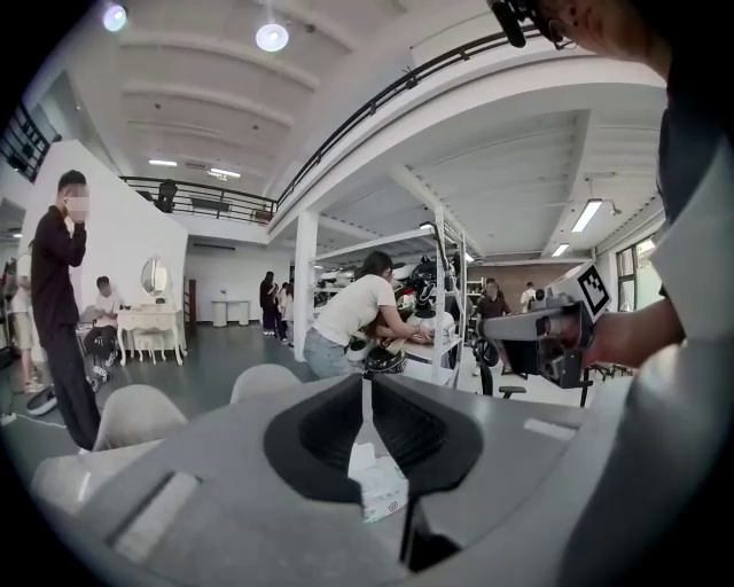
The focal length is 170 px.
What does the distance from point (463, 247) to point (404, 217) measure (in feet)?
6.864

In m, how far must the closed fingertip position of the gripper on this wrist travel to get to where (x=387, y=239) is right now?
1.446

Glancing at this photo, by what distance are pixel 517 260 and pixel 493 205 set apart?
337.4 centimetres

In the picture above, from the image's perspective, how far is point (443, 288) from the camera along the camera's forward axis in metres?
1.069

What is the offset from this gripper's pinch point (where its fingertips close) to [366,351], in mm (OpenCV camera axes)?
(-7, 576, 1604)

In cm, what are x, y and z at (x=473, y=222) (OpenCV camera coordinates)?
(226.5, -142.9, 320.1)

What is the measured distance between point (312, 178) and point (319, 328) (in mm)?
2243

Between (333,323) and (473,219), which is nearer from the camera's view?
(333,323)

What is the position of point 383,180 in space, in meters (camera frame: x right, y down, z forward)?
(0.243, -1.542, 2.187)

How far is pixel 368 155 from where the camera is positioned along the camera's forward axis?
58.29 inches

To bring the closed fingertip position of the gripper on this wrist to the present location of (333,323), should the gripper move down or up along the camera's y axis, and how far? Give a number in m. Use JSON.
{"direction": "down", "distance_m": 0.126}

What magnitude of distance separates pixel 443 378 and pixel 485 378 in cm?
58.3

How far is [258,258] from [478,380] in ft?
21.306

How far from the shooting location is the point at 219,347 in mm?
2684

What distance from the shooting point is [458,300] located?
1.397 metres

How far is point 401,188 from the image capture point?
2.356m

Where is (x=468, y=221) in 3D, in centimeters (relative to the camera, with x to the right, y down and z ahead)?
(213.9, -143.4, 318.2)

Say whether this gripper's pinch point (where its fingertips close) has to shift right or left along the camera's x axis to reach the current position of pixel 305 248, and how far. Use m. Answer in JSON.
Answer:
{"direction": "left", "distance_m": 0.957}

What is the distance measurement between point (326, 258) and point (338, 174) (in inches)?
41.82

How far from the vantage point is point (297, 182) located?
138.82 inches

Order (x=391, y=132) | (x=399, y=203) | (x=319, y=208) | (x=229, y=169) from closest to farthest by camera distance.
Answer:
(x=391, y=132), (x=319, y=208), (x=399, y=203), (x=229, y=169)

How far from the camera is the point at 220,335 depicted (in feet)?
11.241

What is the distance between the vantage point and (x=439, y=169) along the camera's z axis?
1.827 meters

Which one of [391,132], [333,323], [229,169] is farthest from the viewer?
[229,169]

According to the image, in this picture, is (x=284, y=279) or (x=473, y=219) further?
(x=284, y=279)

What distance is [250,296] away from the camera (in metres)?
5.001

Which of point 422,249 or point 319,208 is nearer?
point 422,249
